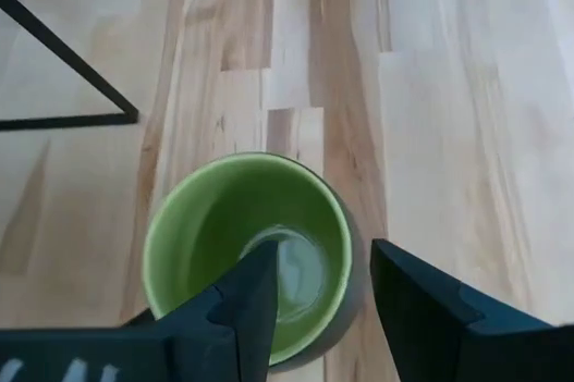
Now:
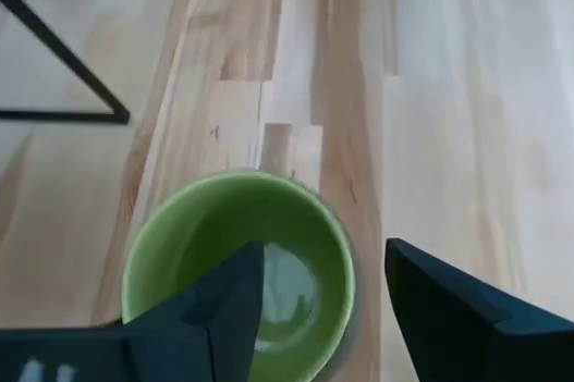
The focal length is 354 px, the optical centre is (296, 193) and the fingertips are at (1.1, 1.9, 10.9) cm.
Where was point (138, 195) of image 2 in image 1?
[154, 190]
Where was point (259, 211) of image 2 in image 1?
[267, 192]
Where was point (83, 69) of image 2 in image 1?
[92, 73]
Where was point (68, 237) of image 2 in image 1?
[92, 236]
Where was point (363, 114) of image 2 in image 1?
[361, 92]
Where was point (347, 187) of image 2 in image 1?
[351, 163]
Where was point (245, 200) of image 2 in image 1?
[250, 184]
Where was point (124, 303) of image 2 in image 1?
[150, 296]
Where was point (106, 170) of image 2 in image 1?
[121, 168]
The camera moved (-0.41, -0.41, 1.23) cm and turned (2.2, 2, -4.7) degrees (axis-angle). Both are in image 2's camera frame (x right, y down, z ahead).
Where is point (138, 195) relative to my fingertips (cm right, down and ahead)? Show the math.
In image 1: (154, 190)
Lens distortion: small
Without the rotation = (154, 190) rotated by (-2.2, -2, 4.7) degrees = (140, 191)
Parallax in y = 191 - 195 = -4 px, too small to triangulate
Depth by eye ~ 26.3 cm
Right of the camera = (x - centre x) * depth / focal length = (138 - 296) * 26.3 / 354 = -11.7 cm
Down from the camera = (y - centre y) * depth / focal length = (195 - 193) * 26.3 / 354 = 0.1 cm
Offset = (right, down, depth) - fingertips = (-11.7, 0.1, 26.3) - (1.1, 1.9, 10.9) = (-12.8, -1.8, 15.4) cm
Would closing now pinch that exact spot? no
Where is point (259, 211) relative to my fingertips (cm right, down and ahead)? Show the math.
In image 1: (267, 192)
Lens distortion: small
Without the rotation = (267, 192) rotated by (-2.2, -2, 4.7) degrees = (254, 203)
Parallax in y = 203 - 211 = -8 px, too small to triangulate
Depth by eye ~ 16.9 cm
Right of the camera = (x - centre x) * depth / focal length = (259 - 296) * 16.9 / 354 = -1.8 cm
Down from the camera = (y - centre y) * depth / focal length = (211 - 193) * 16.9 / 354 = 0.9 cm
Offset = (right, down, depth) - fingertips = (-1.8, 0.9, 16.9) - (1.1, 1.9, 10.9) = (-2.9, -1.0, 6.0) cm
Would closing now pinch that exact spot? no
